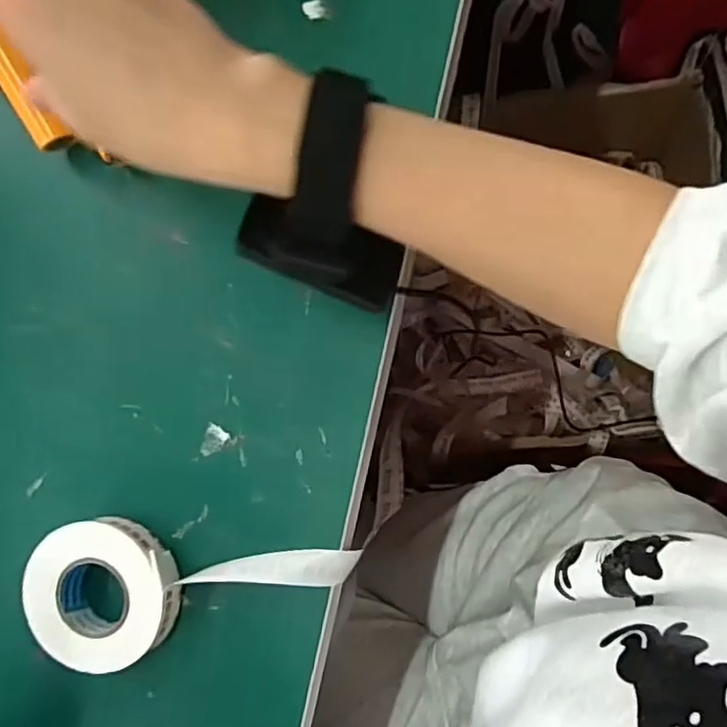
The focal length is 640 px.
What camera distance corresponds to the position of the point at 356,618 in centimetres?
52.1

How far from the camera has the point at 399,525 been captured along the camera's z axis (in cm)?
53.5

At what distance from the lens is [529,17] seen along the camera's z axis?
3.506 ft

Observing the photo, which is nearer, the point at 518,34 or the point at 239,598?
the point at 239,598

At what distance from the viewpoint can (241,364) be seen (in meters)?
0.35

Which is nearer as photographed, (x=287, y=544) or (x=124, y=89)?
(x=124, y=89)

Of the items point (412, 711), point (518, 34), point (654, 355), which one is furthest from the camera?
point (518, 34)

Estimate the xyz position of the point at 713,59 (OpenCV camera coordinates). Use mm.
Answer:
(525, -444, 991)

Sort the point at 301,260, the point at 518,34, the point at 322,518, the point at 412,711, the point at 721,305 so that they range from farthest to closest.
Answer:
the point at 518,34 → the point at 412,711 → the point at 322,518 → the point at 301,260 → the point at 721,305

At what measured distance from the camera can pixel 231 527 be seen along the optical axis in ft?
1.12

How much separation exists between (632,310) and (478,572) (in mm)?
303

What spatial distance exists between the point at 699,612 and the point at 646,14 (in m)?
0.90

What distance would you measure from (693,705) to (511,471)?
15.15 inches

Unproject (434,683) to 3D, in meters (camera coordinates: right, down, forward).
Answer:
(0.052, 0.238, 0.442)

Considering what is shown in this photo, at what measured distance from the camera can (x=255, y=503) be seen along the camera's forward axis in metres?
0.34

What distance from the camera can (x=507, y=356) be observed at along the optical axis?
0.82 metres

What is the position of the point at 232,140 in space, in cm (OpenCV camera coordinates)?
(-4.6, -7.9, 25.2)

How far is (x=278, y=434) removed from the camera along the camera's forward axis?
0.34m

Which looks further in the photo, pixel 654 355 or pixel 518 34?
pixel 518 34

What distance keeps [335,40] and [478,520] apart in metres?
0.35

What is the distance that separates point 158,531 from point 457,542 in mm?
250

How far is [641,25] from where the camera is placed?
90.7 centimetres

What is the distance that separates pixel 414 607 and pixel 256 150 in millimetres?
403
